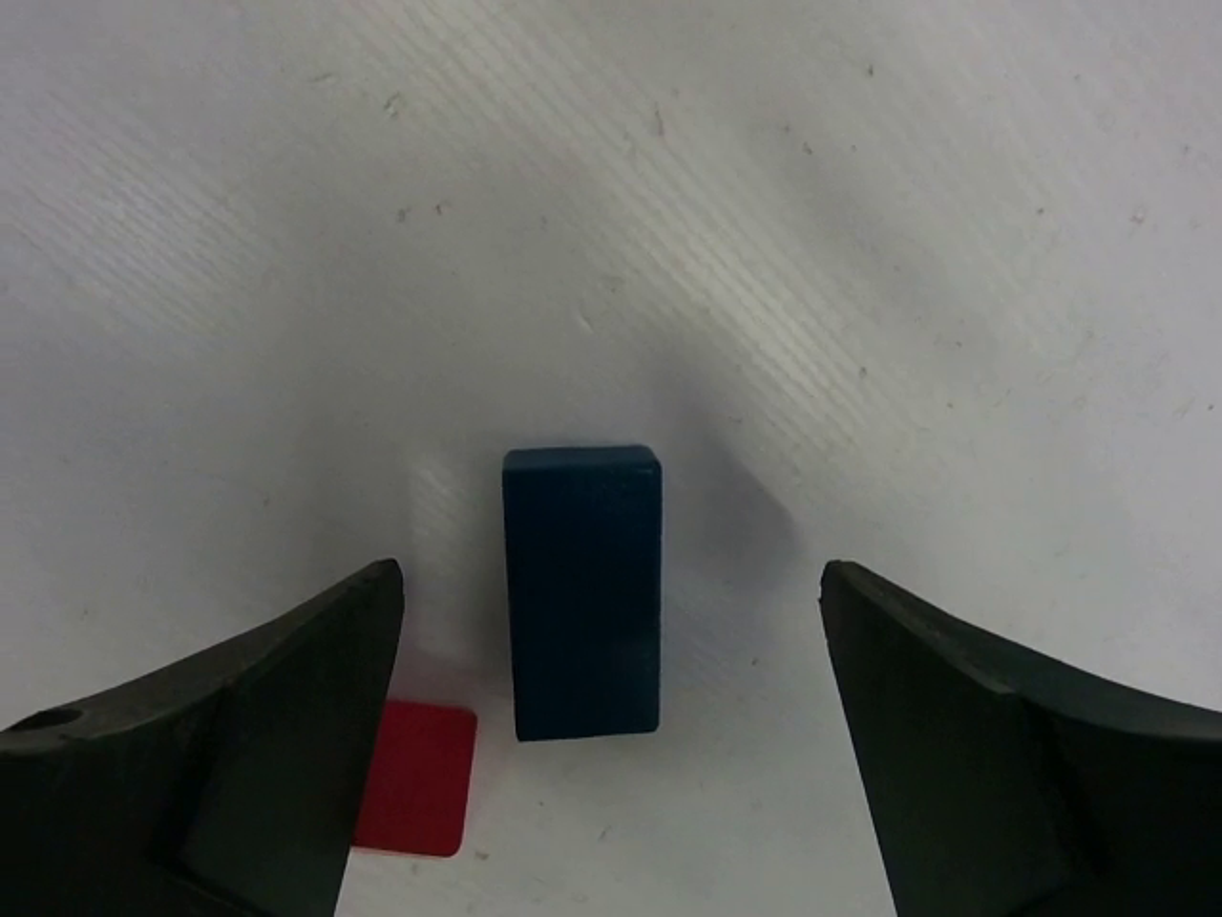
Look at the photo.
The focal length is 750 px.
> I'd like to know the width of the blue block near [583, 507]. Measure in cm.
2.8 cm.
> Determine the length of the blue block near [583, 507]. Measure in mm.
57 mm.
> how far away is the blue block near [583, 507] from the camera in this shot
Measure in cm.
13.4 cm.
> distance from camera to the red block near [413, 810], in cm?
15.0 cm.
